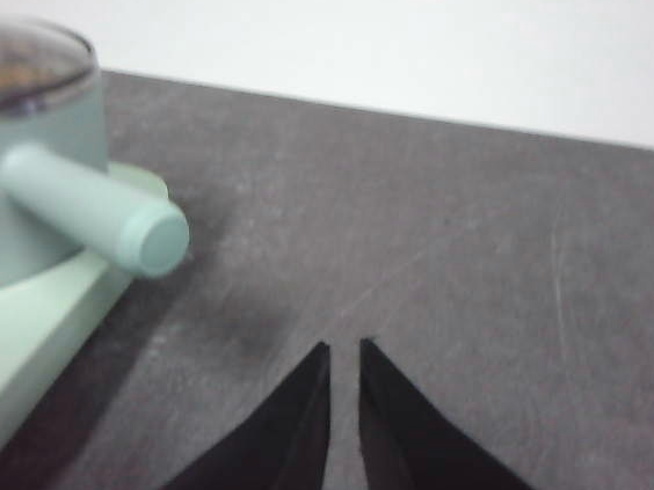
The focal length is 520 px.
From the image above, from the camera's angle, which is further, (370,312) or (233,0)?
(233,0)

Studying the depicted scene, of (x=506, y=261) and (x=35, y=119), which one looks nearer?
(x=35, y=119)

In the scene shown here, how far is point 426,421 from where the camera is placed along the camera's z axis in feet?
0.28

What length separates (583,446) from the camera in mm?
274

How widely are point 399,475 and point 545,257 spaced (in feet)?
1.29

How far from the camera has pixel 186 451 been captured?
25.1cm

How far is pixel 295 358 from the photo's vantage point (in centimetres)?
30.8

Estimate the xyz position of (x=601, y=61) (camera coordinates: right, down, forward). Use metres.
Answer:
(0.341, -0.228, 0.639)

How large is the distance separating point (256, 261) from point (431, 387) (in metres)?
0.16

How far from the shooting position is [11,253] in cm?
24.4

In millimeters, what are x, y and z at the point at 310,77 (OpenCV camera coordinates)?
(-23, -228, 705)

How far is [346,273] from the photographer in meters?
0.38

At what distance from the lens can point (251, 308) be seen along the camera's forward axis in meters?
0.34

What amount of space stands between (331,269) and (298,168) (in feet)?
0.57

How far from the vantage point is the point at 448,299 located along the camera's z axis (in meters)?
0.37

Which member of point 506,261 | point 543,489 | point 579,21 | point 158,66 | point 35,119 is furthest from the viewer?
point 158,66

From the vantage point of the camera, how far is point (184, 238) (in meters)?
0.21

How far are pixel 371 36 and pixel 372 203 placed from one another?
295 mm

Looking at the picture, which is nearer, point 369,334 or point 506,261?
point 369,334

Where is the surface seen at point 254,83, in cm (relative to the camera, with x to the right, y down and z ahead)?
(-10.0, -22.3, 72.1)

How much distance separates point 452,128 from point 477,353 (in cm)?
42.9

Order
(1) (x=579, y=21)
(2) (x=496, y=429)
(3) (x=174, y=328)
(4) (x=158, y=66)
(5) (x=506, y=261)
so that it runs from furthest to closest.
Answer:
1. (4) (x=158, y=66)
2. (1) (x=579, y=21)
3. (5) (x=506, y=261)
4. (3) (x=174, y=328)
5. (2) (x=496, y=429)

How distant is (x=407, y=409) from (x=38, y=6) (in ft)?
2.69
